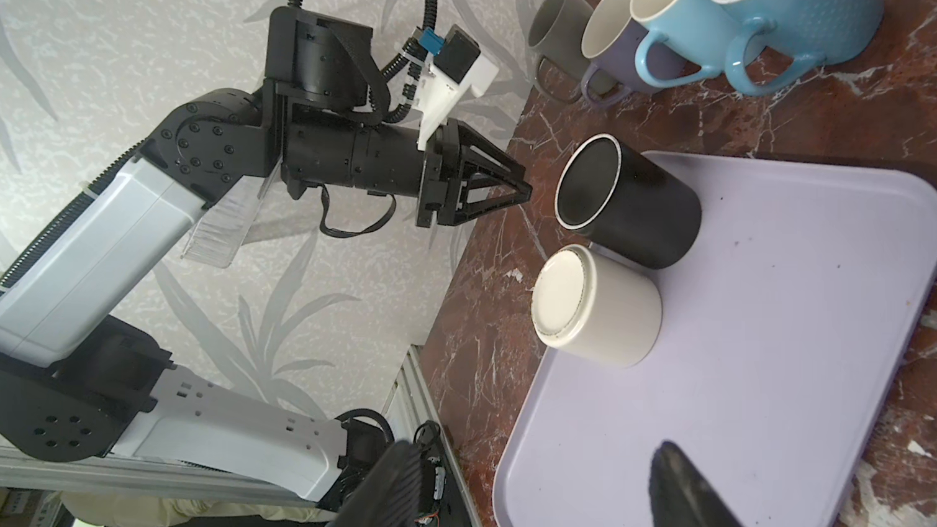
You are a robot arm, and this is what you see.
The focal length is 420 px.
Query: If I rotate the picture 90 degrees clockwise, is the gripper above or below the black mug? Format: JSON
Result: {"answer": "above"}
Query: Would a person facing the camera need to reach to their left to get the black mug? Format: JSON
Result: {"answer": "yes"}
